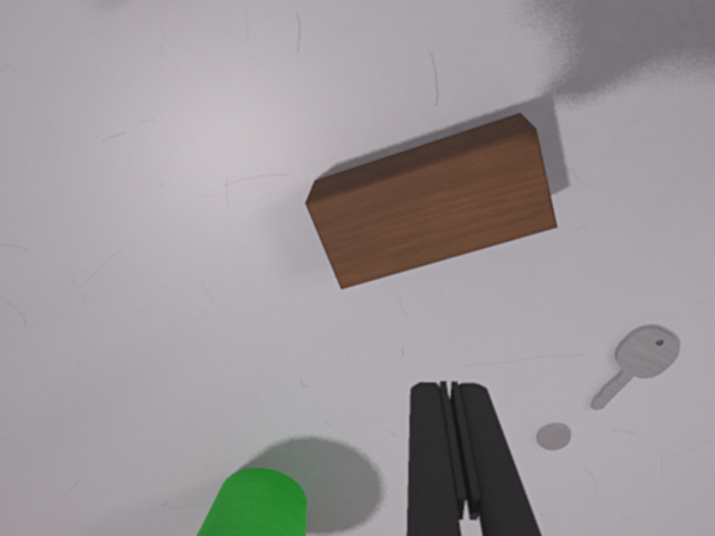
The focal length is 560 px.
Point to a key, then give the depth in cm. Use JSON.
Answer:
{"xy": [639, 360], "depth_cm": 27.8}

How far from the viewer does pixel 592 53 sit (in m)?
0.220

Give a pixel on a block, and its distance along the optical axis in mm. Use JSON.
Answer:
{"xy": [434, 202], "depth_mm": 218}

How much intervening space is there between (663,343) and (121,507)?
0.330m

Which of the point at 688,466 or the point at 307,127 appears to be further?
the point at 688,466

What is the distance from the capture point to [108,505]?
13.94 inches

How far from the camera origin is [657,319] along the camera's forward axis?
0.891 feet

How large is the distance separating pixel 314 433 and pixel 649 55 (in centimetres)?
24.7

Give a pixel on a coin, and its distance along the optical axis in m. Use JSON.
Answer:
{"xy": [553, 437], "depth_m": 0.306}

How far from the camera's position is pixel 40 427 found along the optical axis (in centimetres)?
32.7

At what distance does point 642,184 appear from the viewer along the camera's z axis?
24.2cm

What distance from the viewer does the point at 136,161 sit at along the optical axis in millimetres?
251

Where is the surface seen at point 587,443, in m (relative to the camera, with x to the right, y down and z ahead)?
(0.128, 0.098, 0.309)

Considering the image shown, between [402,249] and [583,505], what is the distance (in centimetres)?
21.5

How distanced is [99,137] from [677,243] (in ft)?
0.864

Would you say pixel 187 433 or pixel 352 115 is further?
pixel 187 433

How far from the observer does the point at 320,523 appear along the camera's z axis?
0.351m

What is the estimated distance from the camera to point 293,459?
1.075 feet

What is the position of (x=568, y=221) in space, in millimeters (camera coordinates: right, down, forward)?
(95, -21, 252)

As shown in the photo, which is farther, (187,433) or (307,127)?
(187,433)
